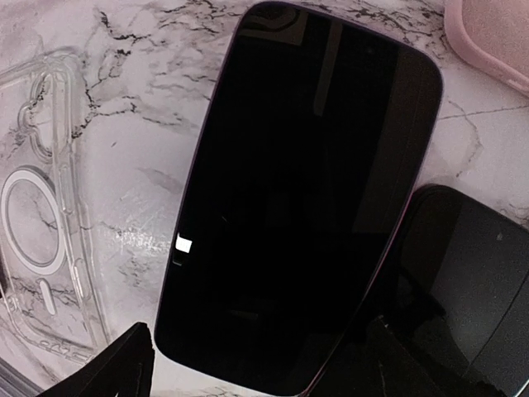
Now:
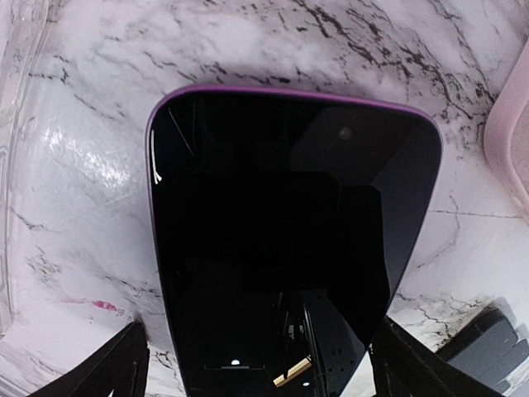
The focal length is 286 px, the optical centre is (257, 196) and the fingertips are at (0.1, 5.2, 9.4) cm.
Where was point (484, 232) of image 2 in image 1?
[506, 127]
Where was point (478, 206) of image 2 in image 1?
[483, 103]
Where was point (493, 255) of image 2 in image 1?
[526, 148]
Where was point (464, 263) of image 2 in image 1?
[503, 163]
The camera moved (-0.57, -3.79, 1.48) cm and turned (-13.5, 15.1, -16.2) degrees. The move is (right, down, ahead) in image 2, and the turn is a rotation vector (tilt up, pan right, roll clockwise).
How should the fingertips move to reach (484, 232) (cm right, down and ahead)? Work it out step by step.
Same point in image 1: (506, 127)
Lens distortion: significant, but it mostly cancels in the depth
Without the rotation = (506, 127) rotated by (13.5, -15.1, 16.2) degrees = (422, 126)
Shift in y = 126 − 232 = -106 px
Pixels from centre = 126 − 196 = -70 px
Depth = (focal length × move down − pixels from centre × move ahead) / shift = (286 × (-3.79) − (-70) × 1.48) / (-106) = (-1083.94 − (-103.6)) / (-106) = -980.34 / (-106) = 9.2 cm
Right of the camera ≈ 9.5 cm
Down from the camera ≈ 1.5 cm
From the fingertips = (right, down, depth) − fingertips = (9.5, 1.5, 9.2) − (0.1, 5.2, 9.4) = (9.4, -3.7, -0.2) cm
Between the fingers? no
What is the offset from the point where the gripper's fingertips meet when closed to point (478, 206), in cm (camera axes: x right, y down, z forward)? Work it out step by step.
Same point in image 1: (483, 103)
Lens distortion: significant, but it mostly cancels in the depth
Without the rotation = (483, 103) rotated by (13.5, -15.1, 16.2) degrees = (415, 99)
Shift in y = 99 − 206 = -107 px
Pixels from centre = 99 − 196 = -97 px
Depth = (focal length × move down − pixels from centre × move ahead) / shift = (286 × (-3.79) − (-97) × 1.48) / (-107) = (-1083.94 − (-143.56)) / (-107) = -940.38 / (-107) = 8.8 cm
Right of the camera ≈ 8.6 cm
Down from the camera ≈ 0.4 cm
From the fingertips = (right, down, depth) − fingertips = (8.6, 0.4, 8.8) − (0.1, 5.2, 9.4) = (8.5, -4.8, -0.6) cm
Between the fingers? no
